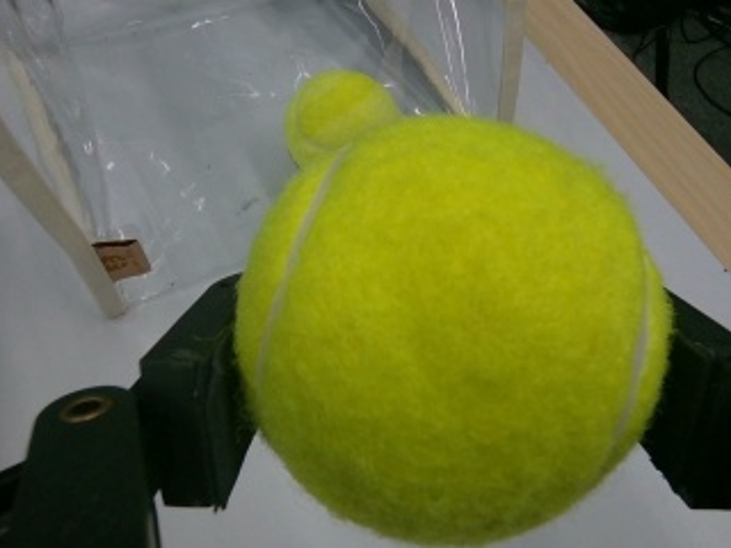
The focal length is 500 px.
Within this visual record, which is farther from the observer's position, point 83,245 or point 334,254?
point 83,245

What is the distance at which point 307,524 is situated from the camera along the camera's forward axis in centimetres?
22.6

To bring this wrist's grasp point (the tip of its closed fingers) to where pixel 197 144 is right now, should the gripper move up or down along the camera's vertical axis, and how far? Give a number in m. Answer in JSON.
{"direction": "up", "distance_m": 0.086}

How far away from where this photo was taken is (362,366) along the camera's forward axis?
2.40 inches

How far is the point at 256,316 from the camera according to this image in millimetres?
69

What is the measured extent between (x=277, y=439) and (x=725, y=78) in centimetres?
174.4

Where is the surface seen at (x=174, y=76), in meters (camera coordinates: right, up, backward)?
(-0.126, 0.131, -0.334)

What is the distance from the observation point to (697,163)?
371mm

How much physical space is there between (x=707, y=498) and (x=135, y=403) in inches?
3.25

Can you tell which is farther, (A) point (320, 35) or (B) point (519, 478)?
(A) point (320, 35)

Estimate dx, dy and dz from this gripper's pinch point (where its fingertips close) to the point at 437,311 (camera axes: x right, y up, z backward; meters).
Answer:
(-0.006, 0.002, 0.052)

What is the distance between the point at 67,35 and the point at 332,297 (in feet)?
1.222

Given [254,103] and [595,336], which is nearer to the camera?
[595,336]

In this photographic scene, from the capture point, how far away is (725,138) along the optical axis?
1.250m

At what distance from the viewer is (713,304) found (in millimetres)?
296

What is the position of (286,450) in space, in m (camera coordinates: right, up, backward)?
(-0.011, -0.024, -0.069)

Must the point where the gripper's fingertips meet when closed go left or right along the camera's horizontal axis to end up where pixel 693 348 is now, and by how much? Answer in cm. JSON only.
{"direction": "right", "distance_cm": 3.4}

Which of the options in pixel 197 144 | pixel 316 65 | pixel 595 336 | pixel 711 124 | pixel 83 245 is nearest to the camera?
pixel 595 336

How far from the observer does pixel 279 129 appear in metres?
0.323

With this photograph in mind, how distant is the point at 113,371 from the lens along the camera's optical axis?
248 mm

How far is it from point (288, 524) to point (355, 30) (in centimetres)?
32.9

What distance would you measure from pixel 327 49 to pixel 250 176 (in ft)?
0.409

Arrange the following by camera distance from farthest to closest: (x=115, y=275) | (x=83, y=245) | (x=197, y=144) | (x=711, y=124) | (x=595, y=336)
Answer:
1. (x=711, y=124)
2. (x=197, y=144)
3. (x=115, y=275)
4. (x=83, y=245)
5. (x=595, y=336)

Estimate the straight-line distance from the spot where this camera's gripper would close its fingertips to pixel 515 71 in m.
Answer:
0.208

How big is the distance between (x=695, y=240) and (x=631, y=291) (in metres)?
0.314

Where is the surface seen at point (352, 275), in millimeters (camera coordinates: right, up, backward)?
(-1, 0, -62)

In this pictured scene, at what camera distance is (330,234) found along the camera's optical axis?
6.5cm
